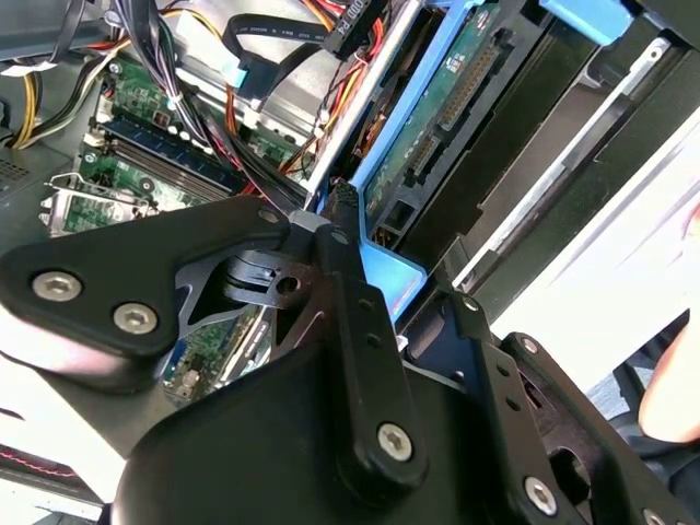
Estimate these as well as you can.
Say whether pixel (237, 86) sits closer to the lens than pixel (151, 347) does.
no
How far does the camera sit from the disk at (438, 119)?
12.8 centimeters
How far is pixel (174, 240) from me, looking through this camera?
8.6 centimeters
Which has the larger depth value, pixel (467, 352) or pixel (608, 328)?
pixel (608, 328)
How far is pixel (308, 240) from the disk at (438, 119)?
5.3 centimeters
